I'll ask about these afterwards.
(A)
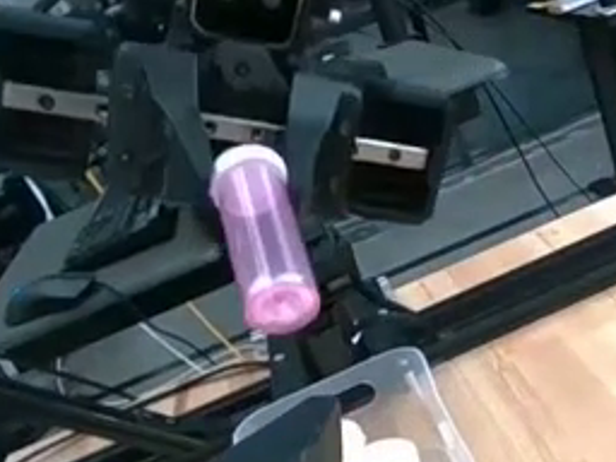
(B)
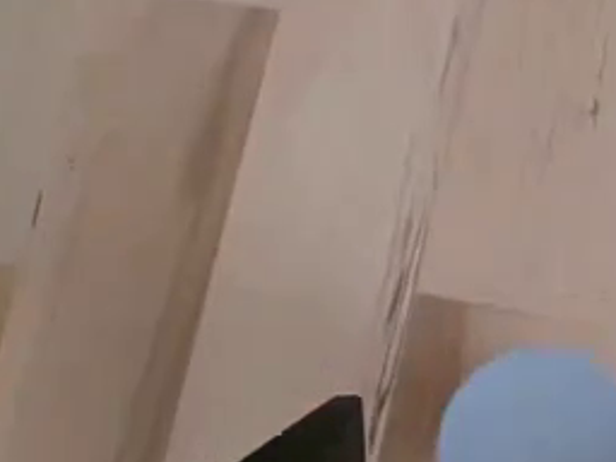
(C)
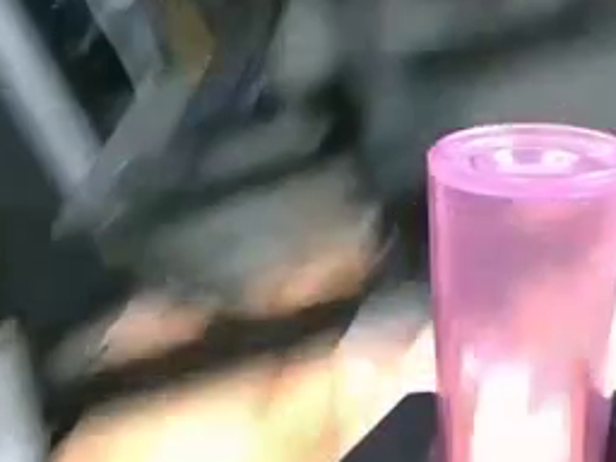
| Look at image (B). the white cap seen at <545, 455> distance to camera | 86 mm |
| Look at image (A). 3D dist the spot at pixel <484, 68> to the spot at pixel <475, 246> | 2094 mm |
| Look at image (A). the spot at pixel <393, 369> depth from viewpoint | 548 mm |
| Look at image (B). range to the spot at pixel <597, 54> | 161 mm |
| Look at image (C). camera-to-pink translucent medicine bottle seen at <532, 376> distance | 86 mm |
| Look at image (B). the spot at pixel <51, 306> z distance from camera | 183 mm |
